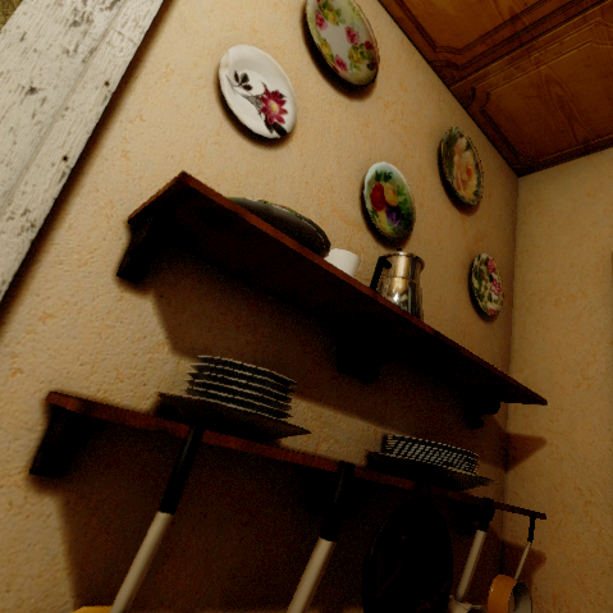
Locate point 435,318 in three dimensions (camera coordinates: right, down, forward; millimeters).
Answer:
(523, 42, 1661)

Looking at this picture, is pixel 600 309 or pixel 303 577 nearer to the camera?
pixel 303 577

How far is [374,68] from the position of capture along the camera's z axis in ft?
4.94

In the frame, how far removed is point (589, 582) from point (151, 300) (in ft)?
5.97

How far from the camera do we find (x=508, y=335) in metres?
2.07

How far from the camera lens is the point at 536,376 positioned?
6.33 feet

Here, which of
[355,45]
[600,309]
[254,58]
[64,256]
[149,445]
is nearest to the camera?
[64,256]

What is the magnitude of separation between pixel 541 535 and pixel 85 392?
1.81 m

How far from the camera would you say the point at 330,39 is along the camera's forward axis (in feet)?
4.60

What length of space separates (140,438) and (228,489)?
0.26m

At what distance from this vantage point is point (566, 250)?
2.04m

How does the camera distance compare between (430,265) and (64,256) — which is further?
(430,265)

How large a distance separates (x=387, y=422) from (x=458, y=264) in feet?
2.74

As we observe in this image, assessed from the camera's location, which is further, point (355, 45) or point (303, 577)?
point (355, 45)

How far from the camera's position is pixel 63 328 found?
2.63ft

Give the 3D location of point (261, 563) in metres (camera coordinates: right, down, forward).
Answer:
(-0.11, 0.63, 1.04)

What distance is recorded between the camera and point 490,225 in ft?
6.85

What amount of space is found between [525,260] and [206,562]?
2039mm

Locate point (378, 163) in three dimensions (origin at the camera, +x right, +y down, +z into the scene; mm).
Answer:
(260, -522, 1460)

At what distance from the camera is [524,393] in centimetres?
150

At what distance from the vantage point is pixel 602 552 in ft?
5.07

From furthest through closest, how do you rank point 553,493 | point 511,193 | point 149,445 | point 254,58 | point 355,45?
point 511,193
point 553,493
point 355,45
point 254,58
point 149,445

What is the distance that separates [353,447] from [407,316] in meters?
0.48
